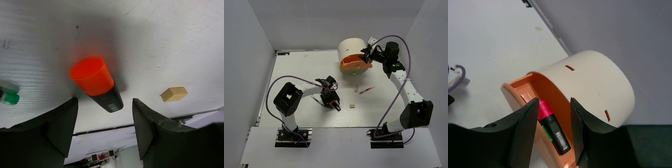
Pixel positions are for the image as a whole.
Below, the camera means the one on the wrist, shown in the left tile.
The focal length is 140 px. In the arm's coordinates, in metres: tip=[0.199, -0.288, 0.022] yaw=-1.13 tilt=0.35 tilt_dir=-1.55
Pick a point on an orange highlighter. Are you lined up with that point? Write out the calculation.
Orange highlighter: pixel (96, 84)
Where the gripper would land: (104, 100)
Gap right in the image ≈ -0.007 m
Gap up in the image ≈ 0.049 m
Image right, in the arm's axes = (cos(yaw), sin(yaw)) = (cos(-1.13), sin(-1.13)) = (0.427, -0.904)
Image up, in the arm's axes = (-sin(yaw), cos(yaw)) = (0.904, 0.427)
Move = gap right · image right + gap up · image up = -0.007 · (0.427, -0.904) + 0.049 · (0.904, 0.427) = (0.041, 0.027) m
Target = tip + move = (0.199, -0.288) + (0.041, 0.027) = (0.240, -0.261) m
Length of the move = √(0.041² + 0.027²) = 0.049 m
Lined up (within 0.02 m)? 0.049 ≥ 0.02, so no
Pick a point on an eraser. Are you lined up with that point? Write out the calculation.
Eraser: pixel (174, 94)
Where the gripper would land: (104, 100)
Gap right in the image ≈ 0.100 m
Gap up in the image ≈ -0.037 m (as if seen from straight overhead; perspective puts the point's pixel above the landing spot)
Image right, in the arm's axes = (cos(yaw), sin(yaw)) = (cos(-1.13), sin(-1.13)) = (0.427, -0.904)
Image up, in the arm's axes = (-sin(yaw), cos(yaw)) = (0.904, 0.427)
Move = gap right · image right + gap up · image up = 0.100 · (0.427, -0.904) + (-0.037) · (0.904, 0.427) = (0.009, -0.106) m
Target = tip + move = (0.199, -0.288) + (0.009, -0.106) = (0.208, -0.394) m
Length of the move = √(0.009² + (-0.106)²) = 0.106 m
Lined up (within 0.02 m)? 0.106 ≥ 0.02, so no
